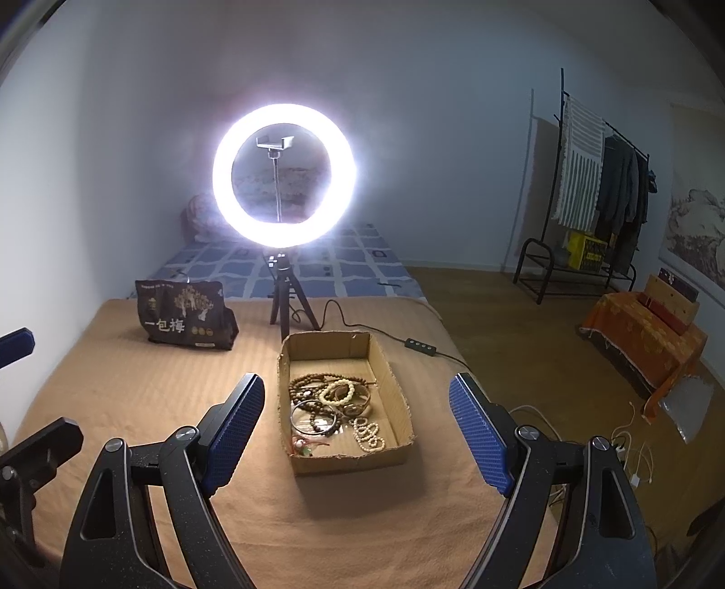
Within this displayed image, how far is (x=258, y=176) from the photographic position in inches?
44.24

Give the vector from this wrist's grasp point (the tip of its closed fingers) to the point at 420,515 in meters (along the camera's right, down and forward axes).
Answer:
(0.081, 0.240, 0.144)

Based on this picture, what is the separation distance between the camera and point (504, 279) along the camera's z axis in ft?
6.32

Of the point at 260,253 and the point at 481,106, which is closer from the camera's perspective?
the point at 260,253

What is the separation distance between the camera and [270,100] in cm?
128.2

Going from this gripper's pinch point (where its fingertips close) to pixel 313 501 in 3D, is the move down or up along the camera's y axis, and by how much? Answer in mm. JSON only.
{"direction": "down", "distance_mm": 221}

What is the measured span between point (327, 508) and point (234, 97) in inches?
74.36

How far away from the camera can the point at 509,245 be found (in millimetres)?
1966

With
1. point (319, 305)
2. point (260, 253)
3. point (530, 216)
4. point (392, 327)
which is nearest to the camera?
point (392, 327)

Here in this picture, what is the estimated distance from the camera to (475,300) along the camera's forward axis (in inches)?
62.42

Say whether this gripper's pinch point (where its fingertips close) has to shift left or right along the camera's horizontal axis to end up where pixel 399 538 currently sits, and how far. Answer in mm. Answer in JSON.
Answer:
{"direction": "right", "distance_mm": 51}

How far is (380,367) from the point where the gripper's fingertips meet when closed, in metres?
0.36

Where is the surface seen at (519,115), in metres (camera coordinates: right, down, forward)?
(1.205, -1.372, 1.461)

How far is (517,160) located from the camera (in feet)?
5.36

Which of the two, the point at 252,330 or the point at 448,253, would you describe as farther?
the point at 448,253

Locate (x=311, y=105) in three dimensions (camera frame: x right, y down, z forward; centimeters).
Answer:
(-27.0, -115.7, 133.8)

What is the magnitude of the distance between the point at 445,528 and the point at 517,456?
0.31m

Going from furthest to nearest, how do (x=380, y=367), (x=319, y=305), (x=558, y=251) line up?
(x=558, y=251) > (x=319, y=305) > (x=380, y=367)

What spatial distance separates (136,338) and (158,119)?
2.833 ft

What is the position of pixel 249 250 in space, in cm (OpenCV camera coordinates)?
(-45.5, -21.6, 111.4)

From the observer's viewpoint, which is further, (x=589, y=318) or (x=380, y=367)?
(x=589, y=318)

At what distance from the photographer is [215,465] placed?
64 millimetres

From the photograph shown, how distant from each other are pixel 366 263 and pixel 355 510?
893mm

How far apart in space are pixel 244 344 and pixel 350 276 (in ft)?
1.58

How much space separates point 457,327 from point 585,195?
143.3cm

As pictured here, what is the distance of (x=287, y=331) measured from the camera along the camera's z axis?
0.55m

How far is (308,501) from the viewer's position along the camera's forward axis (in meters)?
0.29
